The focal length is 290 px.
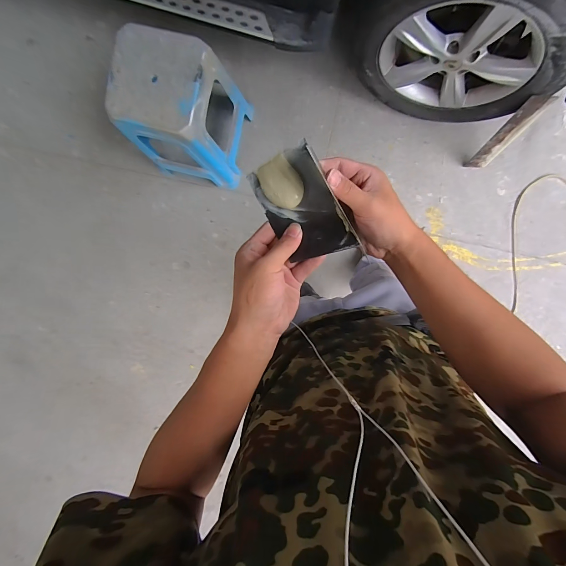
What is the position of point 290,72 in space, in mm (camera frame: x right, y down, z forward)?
(32, -887, 1229)

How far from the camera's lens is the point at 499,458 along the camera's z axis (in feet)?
0.688

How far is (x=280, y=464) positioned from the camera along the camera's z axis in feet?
0.815

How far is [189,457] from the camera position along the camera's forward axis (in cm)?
31.0

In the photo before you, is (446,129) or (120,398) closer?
(446,129)

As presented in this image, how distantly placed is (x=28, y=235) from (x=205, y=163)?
3.166 feet

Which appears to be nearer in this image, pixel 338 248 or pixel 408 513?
pixel 408 513

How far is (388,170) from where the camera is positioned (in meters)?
1.259

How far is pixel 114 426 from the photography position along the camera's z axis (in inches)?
58.26

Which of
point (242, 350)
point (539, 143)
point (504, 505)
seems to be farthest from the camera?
point (539, 143)

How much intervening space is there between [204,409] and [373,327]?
24.8 cm

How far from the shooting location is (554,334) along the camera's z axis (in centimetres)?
136.8

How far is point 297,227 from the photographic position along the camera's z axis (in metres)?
0.309

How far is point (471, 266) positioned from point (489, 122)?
23.00 inches

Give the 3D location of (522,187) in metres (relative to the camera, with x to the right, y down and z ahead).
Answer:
(0.997, -0.399, 1.214)

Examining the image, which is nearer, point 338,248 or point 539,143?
point 338,248

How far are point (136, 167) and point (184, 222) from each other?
1.052 feet

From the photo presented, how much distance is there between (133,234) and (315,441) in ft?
4.499

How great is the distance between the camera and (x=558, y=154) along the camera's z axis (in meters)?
1.186

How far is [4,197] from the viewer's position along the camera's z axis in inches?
56.04

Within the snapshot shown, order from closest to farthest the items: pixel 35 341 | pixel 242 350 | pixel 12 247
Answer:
pixel 242 350 → pixel 12 247 → pixel 35 341

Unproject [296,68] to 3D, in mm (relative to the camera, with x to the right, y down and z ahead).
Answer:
(59, -908, 1235)

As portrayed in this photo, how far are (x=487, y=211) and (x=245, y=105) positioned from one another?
1111mm
